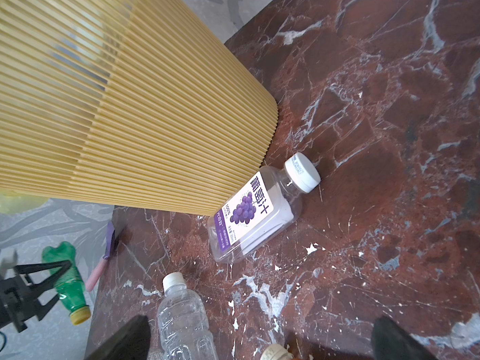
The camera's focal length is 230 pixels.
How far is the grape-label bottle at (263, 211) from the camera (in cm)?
26.9
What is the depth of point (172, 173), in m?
0.25
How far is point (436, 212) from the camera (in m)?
0.18
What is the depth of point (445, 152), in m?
0.19
